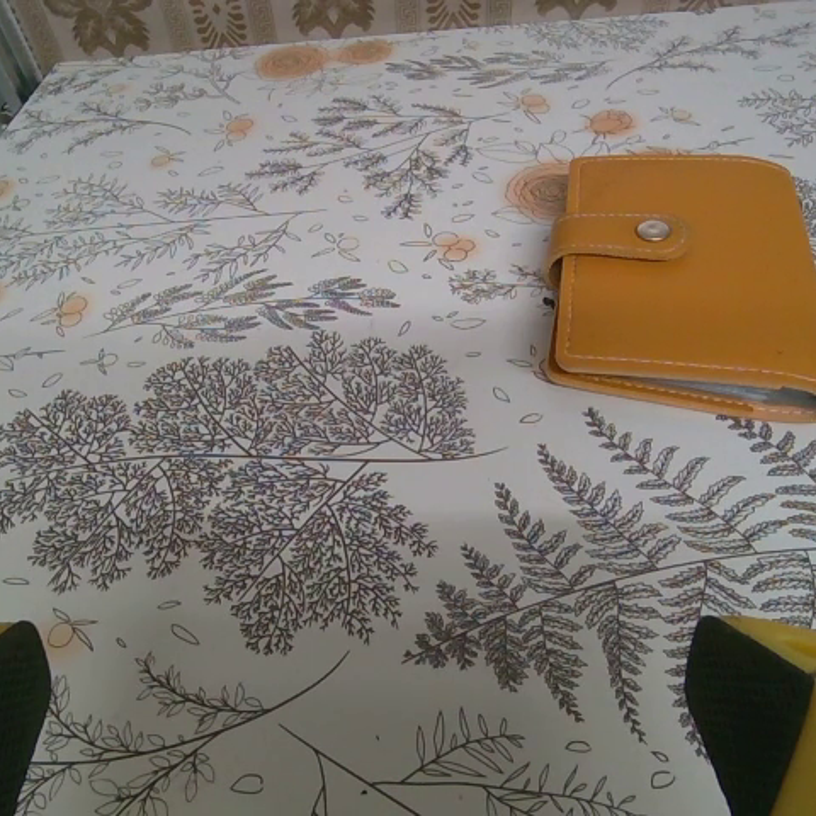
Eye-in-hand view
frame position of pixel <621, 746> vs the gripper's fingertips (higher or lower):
lower
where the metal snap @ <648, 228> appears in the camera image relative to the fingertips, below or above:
above
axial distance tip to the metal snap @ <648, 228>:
13.7 centimetres
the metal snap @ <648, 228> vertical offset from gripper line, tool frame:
up: 3.3 centimetres
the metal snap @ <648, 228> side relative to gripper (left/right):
right
